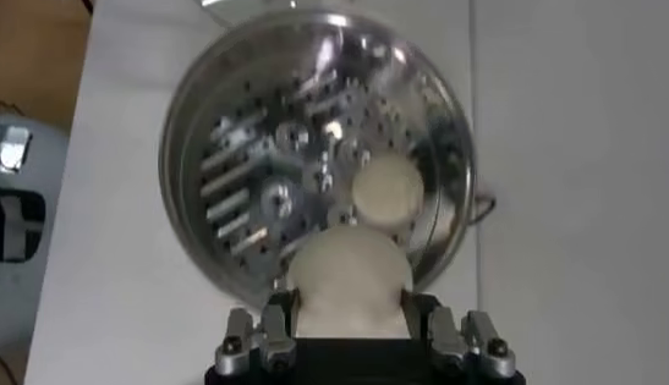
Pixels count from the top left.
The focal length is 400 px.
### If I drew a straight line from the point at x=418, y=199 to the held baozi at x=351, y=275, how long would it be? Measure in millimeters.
205 millimeters.

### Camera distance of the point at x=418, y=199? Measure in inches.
16.5 inches.

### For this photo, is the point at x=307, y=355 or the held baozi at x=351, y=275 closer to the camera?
The point at x=307, y=355.

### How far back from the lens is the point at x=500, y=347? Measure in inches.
5.9 inches.

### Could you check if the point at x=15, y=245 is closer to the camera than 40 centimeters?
No.

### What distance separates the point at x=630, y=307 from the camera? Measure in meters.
0.646 meters.

